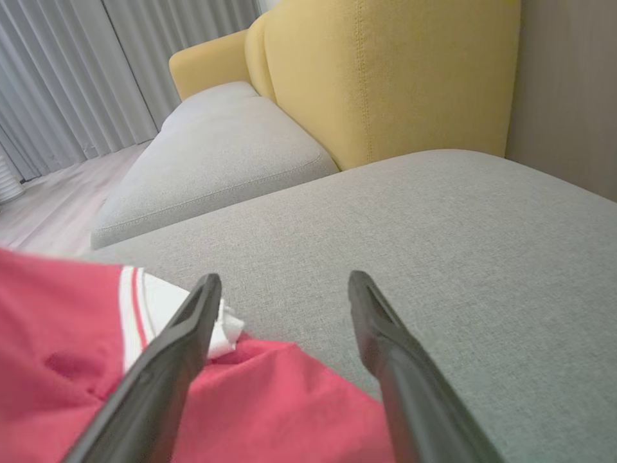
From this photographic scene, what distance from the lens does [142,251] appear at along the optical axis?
1.229 feet

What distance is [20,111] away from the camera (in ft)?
9.972

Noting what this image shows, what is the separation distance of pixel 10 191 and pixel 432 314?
3.761 m

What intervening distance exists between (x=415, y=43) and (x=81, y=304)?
575 mm

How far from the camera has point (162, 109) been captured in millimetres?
3414

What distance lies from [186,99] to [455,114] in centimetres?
237.4

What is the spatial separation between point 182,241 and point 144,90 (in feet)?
11.937

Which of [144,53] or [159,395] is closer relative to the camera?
[159,395]

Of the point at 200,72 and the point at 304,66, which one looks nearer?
the point at 304,66

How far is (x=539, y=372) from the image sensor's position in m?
0.178

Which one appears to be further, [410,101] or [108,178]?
[108,178]

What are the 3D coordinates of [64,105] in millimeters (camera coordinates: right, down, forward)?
(-2536, -1320, 3139)

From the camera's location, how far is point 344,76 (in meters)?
0.580

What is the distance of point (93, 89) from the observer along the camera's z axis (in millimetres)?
3155

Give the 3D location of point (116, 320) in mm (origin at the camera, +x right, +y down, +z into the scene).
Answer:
(-139, 64, 213)

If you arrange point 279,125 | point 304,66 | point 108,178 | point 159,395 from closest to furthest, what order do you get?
point 159,395 < point 304,66 < point 279,125 < point 108,178

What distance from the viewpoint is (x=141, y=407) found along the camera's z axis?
5.8 centimetres

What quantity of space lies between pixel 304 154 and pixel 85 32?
355.1 cm

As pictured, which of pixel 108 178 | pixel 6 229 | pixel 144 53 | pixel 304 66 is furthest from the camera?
pixel 144 53

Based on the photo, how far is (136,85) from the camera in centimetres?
324.9

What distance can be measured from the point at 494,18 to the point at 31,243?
84.46 inches

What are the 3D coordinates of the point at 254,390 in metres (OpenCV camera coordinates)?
(-0.028, 0.083, 0.158)

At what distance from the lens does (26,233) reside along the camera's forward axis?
69.85 inches
